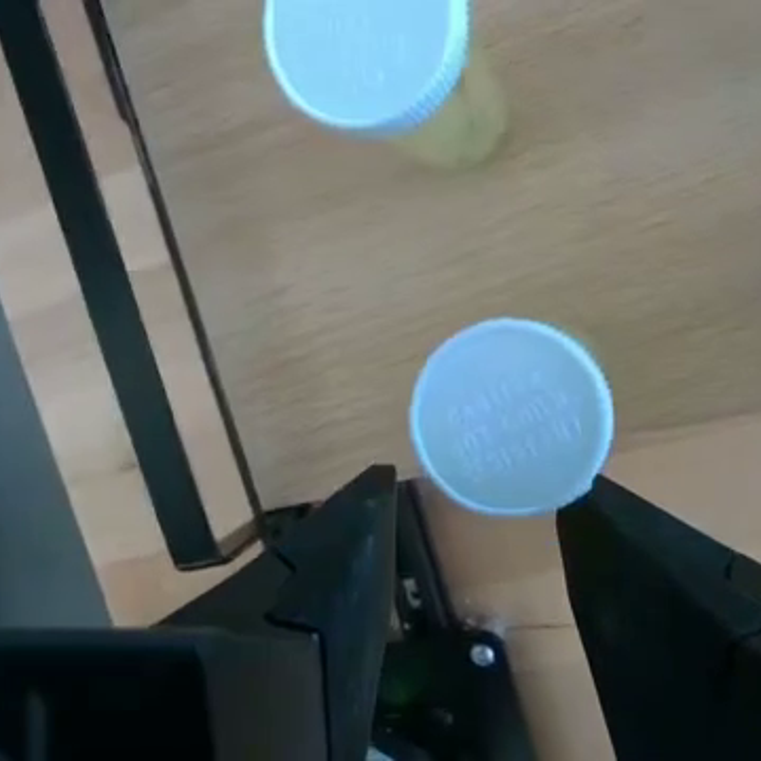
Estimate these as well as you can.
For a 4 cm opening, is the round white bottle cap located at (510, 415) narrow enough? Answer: Yes.
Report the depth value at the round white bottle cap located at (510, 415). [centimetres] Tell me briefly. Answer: The round white bottle cap located at (510, 415) is at a depth of 8.2 cm.
